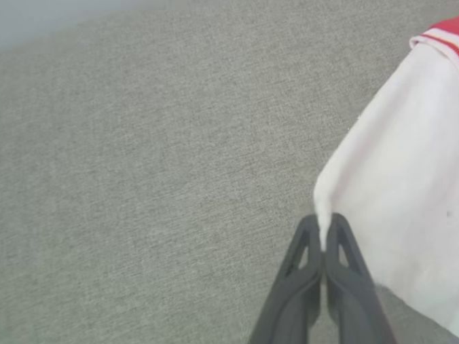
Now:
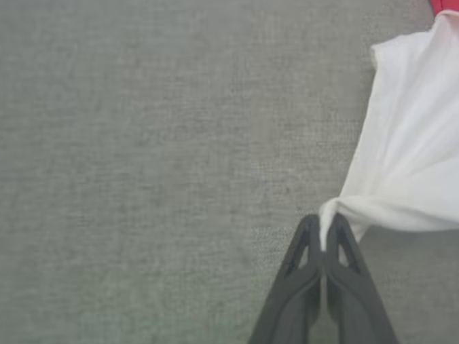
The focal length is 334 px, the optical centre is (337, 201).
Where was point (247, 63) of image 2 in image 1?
out of view
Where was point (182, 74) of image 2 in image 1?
out of view
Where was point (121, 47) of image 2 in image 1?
out of view
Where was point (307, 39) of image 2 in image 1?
hidden
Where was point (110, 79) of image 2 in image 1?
out of view
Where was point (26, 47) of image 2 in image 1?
out of view
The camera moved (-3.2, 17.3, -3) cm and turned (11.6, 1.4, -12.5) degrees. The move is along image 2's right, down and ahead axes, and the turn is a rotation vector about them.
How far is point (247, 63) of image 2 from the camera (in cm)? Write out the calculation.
Match in image 1: out of view, so can't triangulate
Depth ≈ 17.1 cm
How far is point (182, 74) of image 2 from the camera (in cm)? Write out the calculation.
Match in image 1: out of view, so can't triangulate
Depth ≈ 16.3 cm
